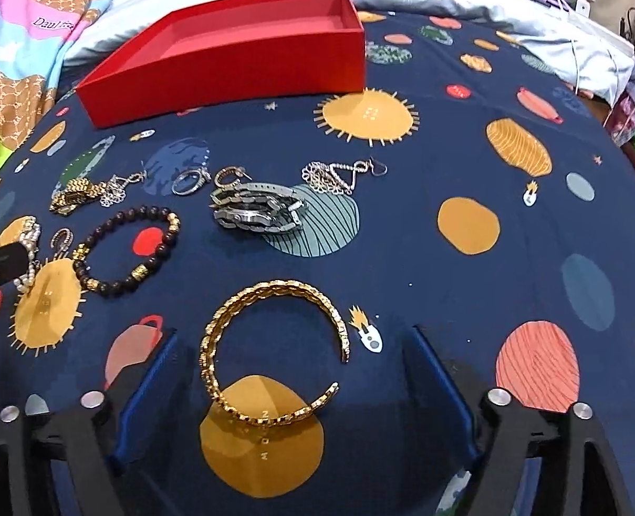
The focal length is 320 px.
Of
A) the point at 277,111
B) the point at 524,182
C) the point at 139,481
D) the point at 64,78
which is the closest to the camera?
the point at 139,481

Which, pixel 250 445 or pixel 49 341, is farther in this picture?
pixel 49 341

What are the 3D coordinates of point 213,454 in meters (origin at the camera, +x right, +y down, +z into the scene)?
(-0.037, 0.074, 0.101)

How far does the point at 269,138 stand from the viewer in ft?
0.642

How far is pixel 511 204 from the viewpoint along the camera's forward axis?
6.13 inches

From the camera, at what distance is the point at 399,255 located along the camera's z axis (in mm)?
144

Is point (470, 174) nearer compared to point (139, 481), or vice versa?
point (139, 481)

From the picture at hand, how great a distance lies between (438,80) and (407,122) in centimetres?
8.0

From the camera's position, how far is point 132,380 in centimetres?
7.7

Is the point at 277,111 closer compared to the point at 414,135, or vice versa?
the point at 414,135

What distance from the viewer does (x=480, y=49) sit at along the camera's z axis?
0.285 m

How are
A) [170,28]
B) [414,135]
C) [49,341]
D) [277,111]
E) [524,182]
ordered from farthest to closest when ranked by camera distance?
[170,28]
[277,111]
[414,135]
[524,182]
[49,341]

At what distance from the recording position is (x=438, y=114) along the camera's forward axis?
0.201 m

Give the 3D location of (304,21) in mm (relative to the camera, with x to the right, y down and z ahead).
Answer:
(-12, -300, 335)

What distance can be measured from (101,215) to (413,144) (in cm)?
20.1

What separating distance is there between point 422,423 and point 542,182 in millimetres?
159

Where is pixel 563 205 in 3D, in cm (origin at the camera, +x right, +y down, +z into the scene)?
(15.0, -3.0, 15.4)

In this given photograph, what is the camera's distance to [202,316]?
133 millimetres

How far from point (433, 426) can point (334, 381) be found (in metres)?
0.042

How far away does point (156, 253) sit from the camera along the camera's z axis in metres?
0.148

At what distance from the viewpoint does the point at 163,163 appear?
0.635 feet

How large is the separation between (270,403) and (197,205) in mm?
112

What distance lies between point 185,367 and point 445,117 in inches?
8.57
